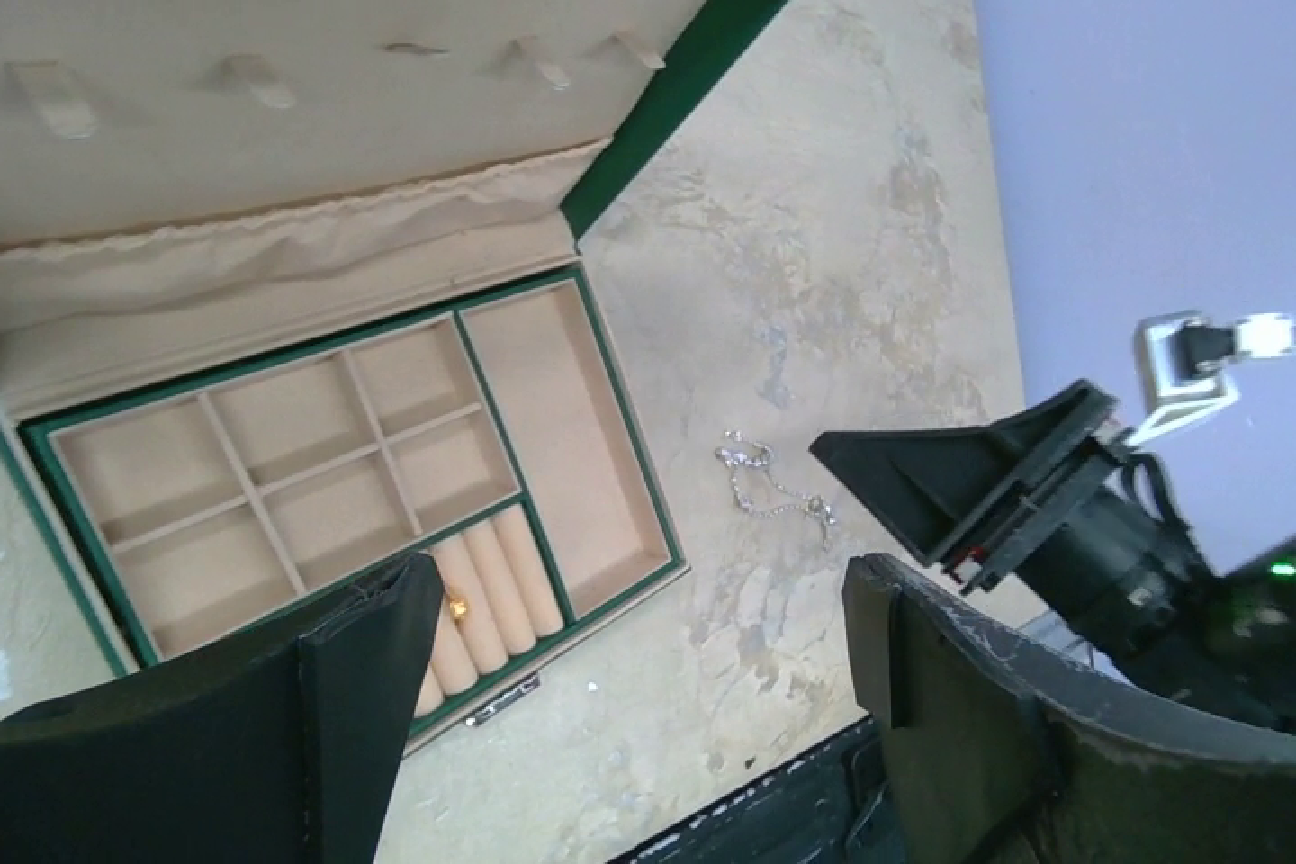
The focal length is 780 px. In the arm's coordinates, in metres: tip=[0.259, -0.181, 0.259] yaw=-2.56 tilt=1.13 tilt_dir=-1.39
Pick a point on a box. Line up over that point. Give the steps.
Box: pixel (258, 202)
Spot straight below the gripper: (312, 560)
Offset right in the image: about -0.052 m
Offset up in the image: about 0.107 m
Image right, in the arm's axes = (cos(yaw), sin(yaw)) = (cos(-2.56), sin(-2.56)) = (-0.836, -0.549)
Image up, in the arm's axes = (-sin(yaw), cos(yaw)) = (0.549, -0.836)
Move = offset right * image right + offset up * image up = -0.052 * (-0.836, -0.549) + 0.107 * (0.549, -0.836) = (0.102, -0.061) m
New position = tip + move = (0.259, -0.181) + (0.102, -0.061) = (0.361, -0.242) m
Distance to move = sqrt(0.102^2 + (-0.061)^2) = 0.119 m
Already lined up (within 0.02 m)? 0.119 >= 0.02, so no
